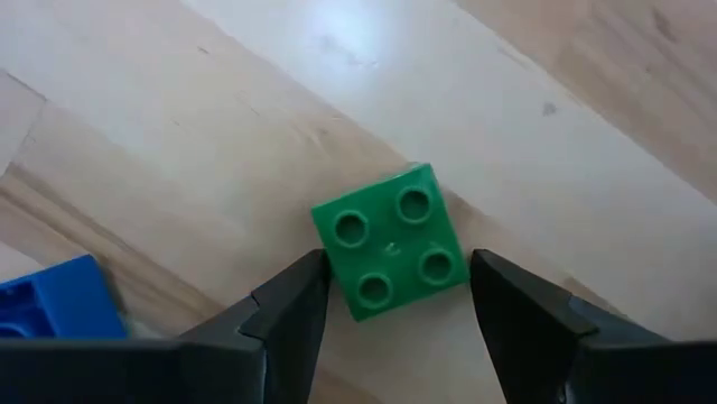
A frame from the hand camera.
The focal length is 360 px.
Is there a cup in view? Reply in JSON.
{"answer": "no"}
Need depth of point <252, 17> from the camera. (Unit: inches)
4.1
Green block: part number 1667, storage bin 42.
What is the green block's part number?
The green block's part number is 1667.
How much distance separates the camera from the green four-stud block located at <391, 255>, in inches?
3.8
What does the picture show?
A green toy block with four studs sits between two black gripper fingers above a pale wooden surface, with part of a blue block at the left.
